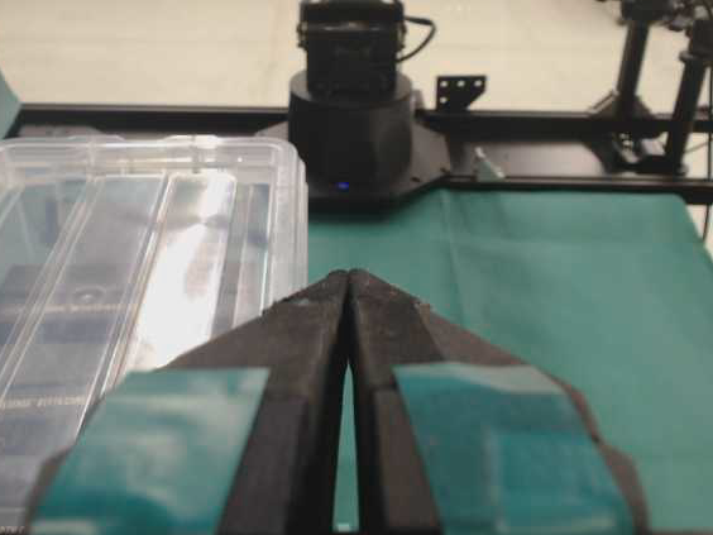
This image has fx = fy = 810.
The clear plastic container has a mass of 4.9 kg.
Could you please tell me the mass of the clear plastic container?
4.9 kg

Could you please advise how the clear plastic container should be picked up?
Gently, by its outer edges.

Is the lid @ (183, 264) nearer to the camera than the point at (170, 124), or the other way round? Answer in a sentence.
I'd say the lid @ (183, 264).

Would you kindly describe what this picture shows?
A dark gripper with teal pads on its fingers points over a green-covered surface, with a clear plastic container on the left and black equipment mounted on a metal frame behind.

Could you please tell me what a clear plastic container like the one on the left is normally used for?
It is normally used for storing items while keeping them visible.

